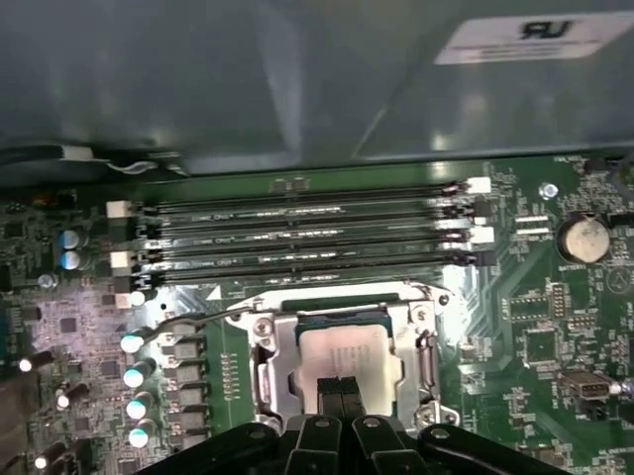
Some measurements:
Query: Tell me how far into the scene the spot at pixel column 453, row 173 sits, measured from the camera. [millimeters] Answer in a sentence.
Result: The distance between the lens and the spot at pixel column 453, row 173 is 177 millimeters.
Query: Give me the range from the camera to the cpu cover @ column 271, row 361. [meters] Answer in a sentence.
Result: The cpu cover @ column 271, row 361 lies at roughly 0.168 meters from the camera.
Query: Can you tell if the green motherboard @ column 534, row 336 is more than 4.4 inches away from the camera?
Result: yep
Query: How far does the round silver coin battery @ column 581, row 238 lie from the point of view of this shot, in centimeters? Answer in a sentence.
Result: The estimated depth of the round silver coin battery @ column 581, row 238 from the camera is 17.5 centimeters.
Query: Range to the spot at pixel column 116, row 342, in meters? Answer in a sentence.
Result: The distance from the camera to the spot at pixel column 116, row 342 is 0.175 meters.
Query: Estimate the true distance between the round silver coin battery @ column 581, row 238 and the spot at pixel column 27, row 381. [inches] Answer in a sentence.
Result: From the round silver coin battery @ column 581, row 238 to the spot at pixel column 27, row 381 it is 9.9 inches.
